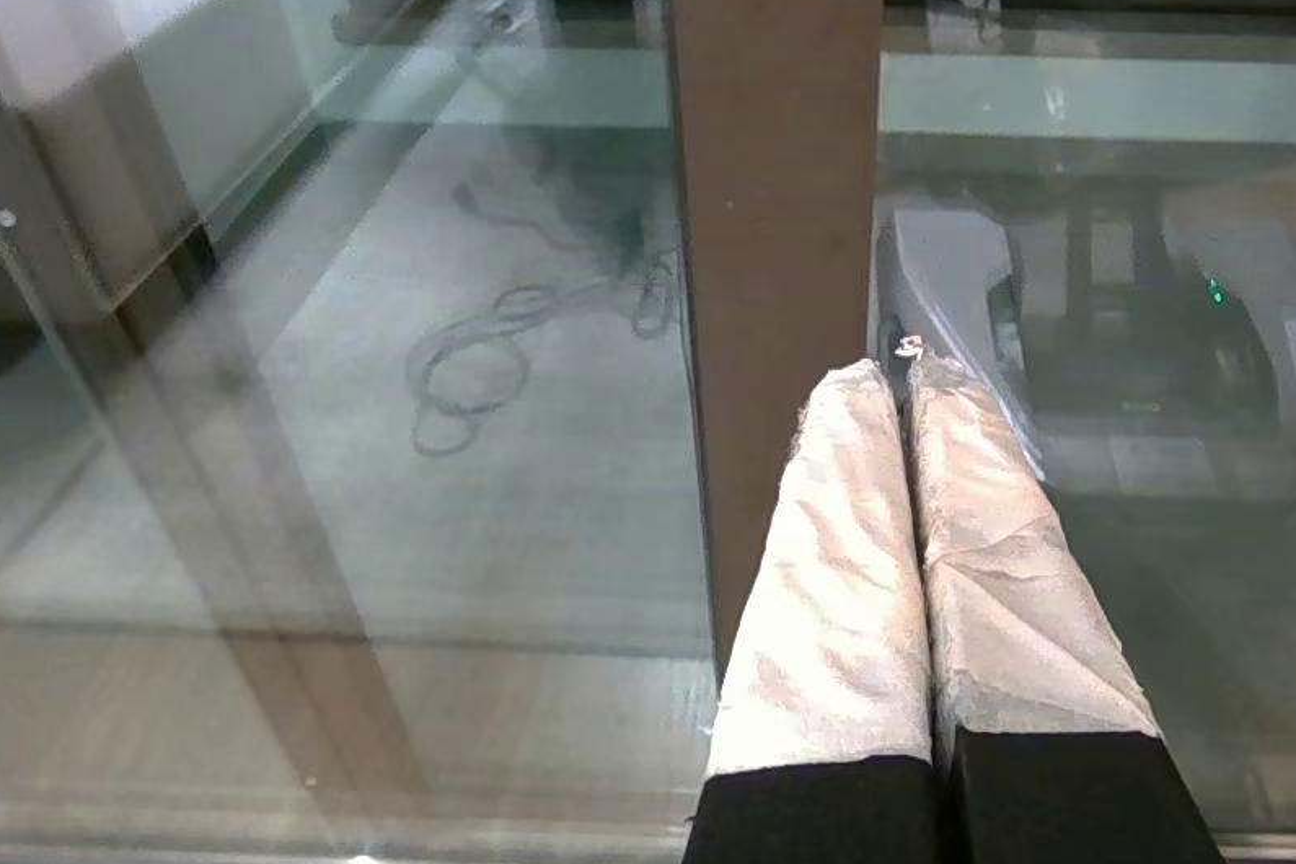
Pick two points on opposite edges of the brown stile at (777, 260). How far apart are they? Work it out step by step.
True size ≈ 8.3 cm
Opposite edges: (685, 260), (868, 260)
Apparent size = 868 - 685 = 183 px
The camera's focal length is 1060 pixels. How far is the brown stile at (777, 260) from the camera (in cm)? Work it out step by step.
Distance = focal length × true size / apparent size = 1060 × 8.3 / 183 = 48.1 cm
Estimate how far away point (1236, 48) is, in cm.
46.4
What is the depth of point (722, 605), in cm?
67.4
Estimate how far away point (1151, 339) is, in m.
0.580
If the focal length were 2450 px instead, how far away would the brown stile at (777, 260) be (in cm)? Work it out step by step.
Distance = focal length × true size / apparent size = 2450 × 8.3 / 183 = 111.1 cm
